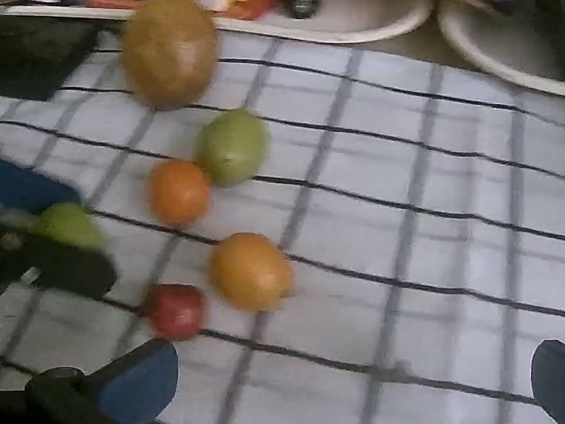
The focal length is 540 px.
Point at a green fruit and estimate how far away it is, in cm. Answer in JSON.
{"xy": [232, 145], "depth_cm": 22.3}
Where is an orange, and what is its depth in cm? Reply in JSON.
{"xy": [252, 272], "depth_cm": 18.7}
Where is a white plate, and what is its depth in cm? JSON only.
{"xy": [509, 50], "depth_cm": 29.6}
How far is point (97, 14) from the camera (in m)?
0.30
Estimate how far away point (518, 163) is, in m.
0.26
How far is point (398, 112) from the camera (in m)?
0.28
